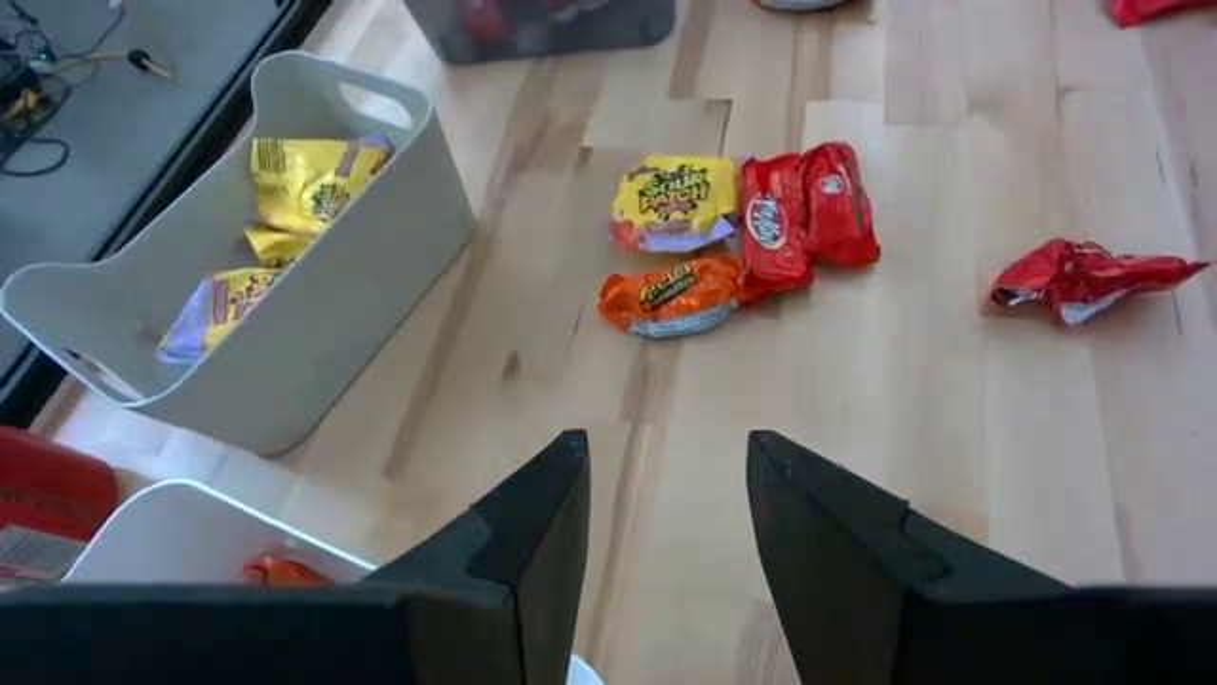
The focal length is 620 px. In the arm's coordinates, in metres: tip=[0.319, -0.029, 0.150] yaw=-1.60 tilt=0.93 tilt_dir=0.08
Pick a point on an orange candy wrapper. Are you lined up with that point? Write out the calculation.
Orange candy wrapper: at (674, 303)
Going straight down, the gripper lands at: (699, 612)
Error right in the picture ≈ -0.001 m
Error up in the picture ≈ 0.134 m
Picture right, in the arm's axes = (cos(yaw), sin(yaw)) = (cos(-1.60), sin(-1.60)) = (-0.029, -1.000)
Picture up, in the arm's axes = (-sin(yaw), cos(yaw)) = (1.000, -0.029)
Move = error right × picture right + error up × picture up = -0.001 × (-0.029, -1.000) + 0.134 × (1.000, -0.029) = (0.134, -0.003) m
New position = tip + move = (0.319, -0.029) + (0.134, -0.003) = (0.453, -0.032) m
Length of the move = √(0.134² + (-0.003)²) = 0.134 m
Lined up (within 0.02 m)? 0.134 ≥ 0.02, so no
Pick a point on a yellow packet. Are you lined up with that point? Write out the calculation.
Yellow packet: at (677, 193)
Going straight down, the gripper lands at: (699, 612)
Error right in the picture ≈ 0.005 m (as if seen from straight overhead; perspective puts the point's pixel left of the landing spot)
Error up in the picture ≈ 0.207 m
Picture right, in the arm's axes = (cos(yaw), sin(yaw)) = (cos(-1.60), sin(-1.60)) = (-0.029, -1.000)
Picture up, in the arm's axes = (-sin(yaw), cos(yaw)) = (1.000, -0.029)
Move = error right × picture right + error up × picture up = 0.005 × (-0.029, -1.000) + 0.207 × (1.000, -0.029) = (0.207, -0.011) m
New position = tip + move = (0.319, -0.029) + (0.207, -0.011) = (0.526, -0.040) m
Length of the move = √(0.207² + (-0.011)²) = 0.207 m
Lined up (within 0.02 m)? 0.207 ≥ 0.02, so no
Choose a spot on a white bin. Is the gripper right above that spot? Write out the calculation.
White bin: at (96, 311)
Going straight down, the gripper lands at: (699, 612)
Error right in the picture ≈ -0.298 m
Error up in the picture ≈ 0.143 m
Picture right, in the arm's axes = (cos(yaw), sin(yaw)) = (cos(-1.60), sin(-1.60)) = (-0.029, -1.000)
Picture up, in the arm's axes = (-sin(yaw), cos(yaw)) = (1.000, -0.029)
Move = error right × picture right + error up × picture up = -0.298 × (-0.029, -1.000) + 0.143 × (1.000, -0.029) = (0.152, 0.294) m
New position = tip + move = (0.319, -0.029) + (0.152, 0.294) = (0.471, 0.265) m
Length of the move = √(0.152² + 0.294²) = 0.331 m
Lined up (within 0.02 m)? 0.331 ≥ 0.02, so no
